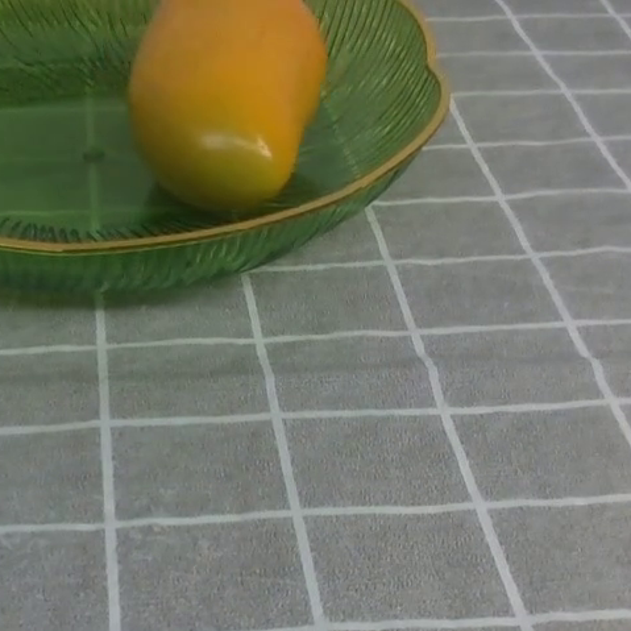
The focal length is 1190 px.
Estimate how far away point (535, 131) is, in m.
0.456
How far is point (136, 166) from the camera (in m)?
0.431
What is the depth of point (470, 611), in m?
0.279
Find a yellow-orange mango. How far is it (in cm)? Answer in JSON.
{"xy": [231, 61], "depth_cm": 37.7}
